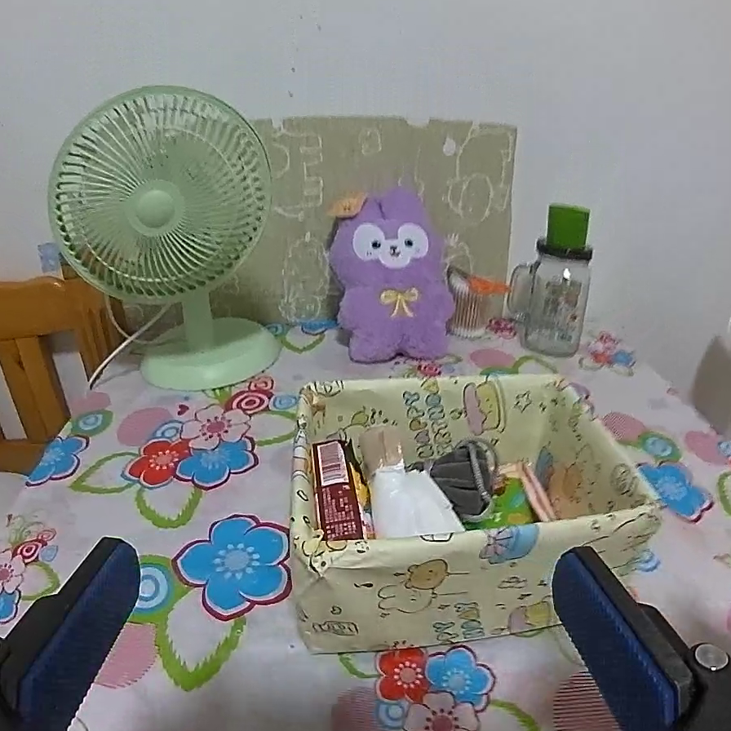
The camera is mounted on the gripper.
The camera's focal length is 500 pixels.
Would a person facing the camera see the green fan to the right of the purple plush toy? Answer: yes
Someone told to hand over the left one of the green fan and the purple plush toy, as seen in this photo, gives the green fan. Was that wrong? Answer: no
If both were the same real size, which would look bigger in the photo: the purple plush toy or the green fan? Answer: the green fan
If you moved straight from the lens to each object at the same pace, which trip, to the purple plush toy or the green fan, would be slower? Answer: the purple plush toy
